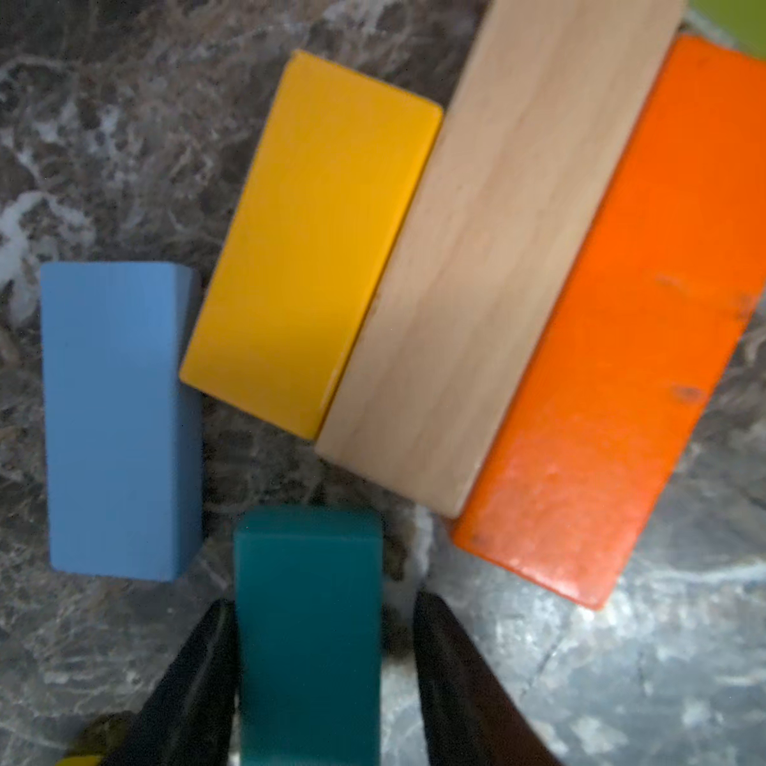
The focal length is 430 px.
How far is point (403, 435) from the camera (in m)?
0.079
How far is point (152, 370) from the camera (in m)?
0.084
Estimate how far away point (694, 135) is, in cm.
7.0
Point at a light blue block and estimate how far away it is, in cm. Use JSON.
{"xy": [115, 419], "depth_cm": 8.6}
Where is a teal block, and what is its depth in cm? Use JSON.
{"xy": [309, 630], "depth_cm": 8.4}
